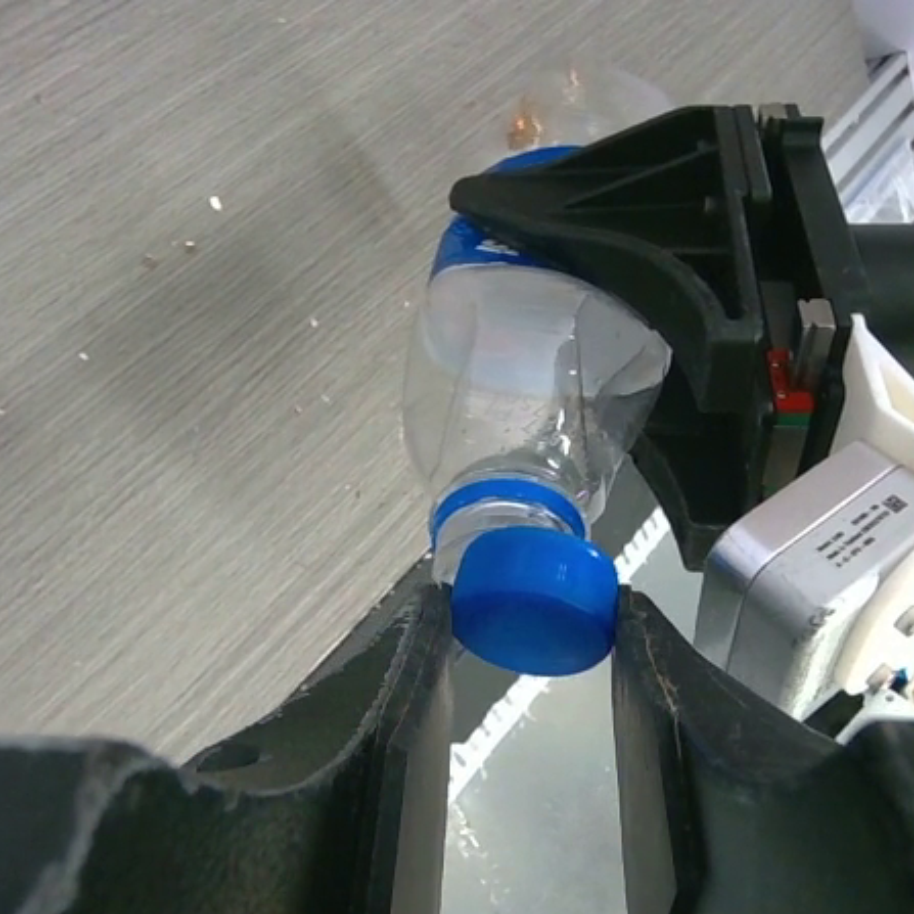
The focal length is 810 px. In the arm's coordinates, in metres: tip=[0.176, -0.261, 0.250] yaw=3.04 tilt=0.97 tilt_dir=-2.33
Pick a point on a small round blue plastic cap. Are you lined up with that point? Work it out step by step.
Small round blue plastic cap: at (536, 591)
Going straight down, the gripper lands at: (147, 468)
Gap right in the image ≈ -0.013 m, ignoring height (the point only appears right of the landing spot because of the viewpoint)
Gap up in the image ≈ 0.007 m, ignoring height (the point only appears below the landing spot because of the viewpoint)
Image right, in the arm's axes = (cos(yaw), sin(yaw)) = (cos(3.04), sin(3.04)) = (-0.995, 0.101)
Image up, in the arm's axes = (-sin(yaw), cos(yaw)) = (-0.101, -0.995)
Move = gap right × image right + gap up × image up = -0.013 × (-0.995, 0.101) + 0.007 × (-0.101, -0.995) = (0.012, -0.008) m
Goal = tip + move = (0.176, -0.261) + (0.012, -0.008) = (0.188, -0.269) m
Length of the move = √(0.012² + (-0.008)²) = 0.014 m
Lined up (within 0.02 m)? 0.014 < 0.02, so yes
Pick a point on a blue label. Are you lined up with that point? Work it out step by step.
Blue label: at (463, 246)
Going straight down, the gripper lands at: (147, 468)
Gap right in the image ≈ 0.042 m
Gap up in the image ≈ 0.074 m
Image right, in the arm's axes = (cos(yaw), sin(yaw)) = (cos(3.04), sin(3.04)) = (-0.995, 0.101)
Image up, in the arm's axes = (-sin(yaw), cos(yaw)) = (-0.101, -0.995)
Move = gap right × image right + gap up × image up = 0.042 × (-0.995, 0.101) + 0.074 × (-0.101, -0.995) = (-0.049, -0.069) m
Goal = tip + move = (0.176, -0.261) + (-0.049, -0.069) = (0.127, -0.330) m
Length of the move = √((-0.049)² + (-0.069)²) = 0.085 m
Lined up (within 0.02 m)? 0.085 ≥ 0.02, so no
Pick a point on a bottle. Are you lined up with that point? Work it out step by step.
Bottle: at (536, 373)
Going straight down, the gripper lands at: (147, 468)
Gap right in the image ≈ 0.024 m
Gap up in the image ≈ 0.041 m
Image right, in the arm's axes = (cos(yaw), sin(yaw)) = (cos(3.04), sin(3.04)) = (-0.995, 0.101)
Image up, in the arm's axes = (-sin(yaw), cos(yaw)) = (-0.101, -0.995)
Move = gap right × image right + gap up × image up = 0.024 × (-0.995, 0.101) + 0.041 × (-0.101, -0.995) = (-0.028, -0.038) m
Goal = tip + move = (0.176, -0.261) + (-0.028, -0.038) = (0.148, -0.299) m
Length of the move = √((-0.028)² + (-0.038)²) = 0.047 m
Lined up (within 0.02 m)? 0.047 ≥ 0.02, so no
